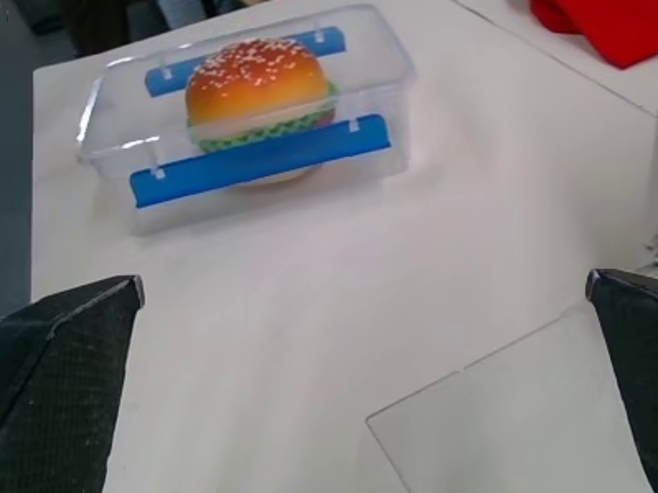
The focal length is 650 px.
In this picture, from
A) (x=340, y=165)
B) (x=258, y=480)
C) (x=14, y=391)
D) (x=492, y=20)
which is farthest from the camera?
(x=492, y=20)

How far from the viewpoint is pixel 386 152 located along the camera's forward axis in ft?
1.299

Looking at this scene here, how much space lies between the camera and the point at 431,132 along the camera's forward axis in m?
0.439

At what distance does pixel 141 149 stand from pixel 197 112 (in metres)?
0.047

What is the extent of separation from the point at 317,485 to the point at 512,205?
0.193 m

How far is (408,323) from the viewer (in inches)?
12.35

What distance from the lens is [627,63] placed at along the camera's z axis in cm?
45.2

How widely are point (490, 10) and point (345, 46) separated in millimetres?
167

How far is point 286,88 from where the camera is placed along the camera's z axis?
0.385 metres

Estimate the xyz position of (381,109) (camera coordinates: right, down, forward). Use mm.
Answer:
(30, -78, 370)

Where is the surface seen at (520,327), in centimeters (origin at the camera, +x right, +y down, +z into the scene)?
(8.8, 3.7, 29.7)

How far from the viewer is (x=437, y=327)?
30.8 cm

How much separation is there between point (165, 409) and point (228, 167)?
141mm

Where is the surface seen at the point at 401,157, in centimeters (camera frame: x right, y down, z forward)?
(4.5, -5.5, 40.0)

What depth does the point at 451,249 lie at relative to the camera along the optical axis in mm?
349

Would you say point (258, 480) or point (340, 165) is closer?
point (258, 480)

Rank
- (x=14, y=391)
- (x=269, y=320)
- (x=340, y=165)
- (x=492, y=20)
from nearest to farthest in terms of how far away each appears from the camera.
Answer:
(x=14, y=391) < (x=269, y=320) < (x=340, y=165) < (x=492, y=20)

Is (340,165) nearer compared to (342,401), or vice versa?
(342,401)

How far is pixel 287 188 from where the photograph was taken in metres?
0.422

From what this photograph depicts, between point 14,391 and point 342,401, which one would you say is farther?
point 342,401

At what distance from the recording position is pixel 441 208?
0.378 m

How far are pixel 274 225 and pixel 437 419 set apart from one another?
17.2 cm

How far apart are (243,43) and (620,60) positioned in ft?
0.871
